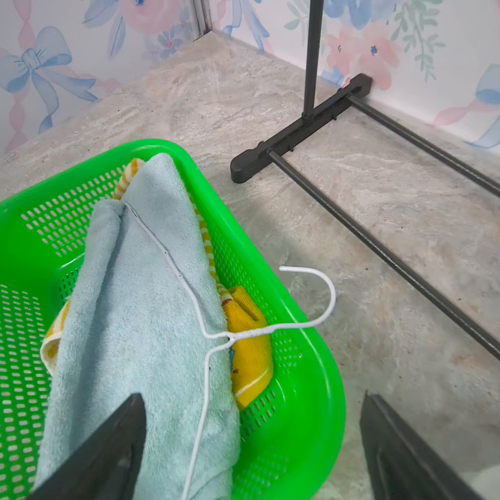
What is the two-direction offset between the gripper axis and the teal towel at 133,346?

Left 0.110 meters; down 0.089 meters.

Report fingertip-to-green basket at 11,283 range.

0.359 meters.

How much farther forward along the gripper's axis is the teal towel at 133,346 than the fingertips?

0.118 meters.

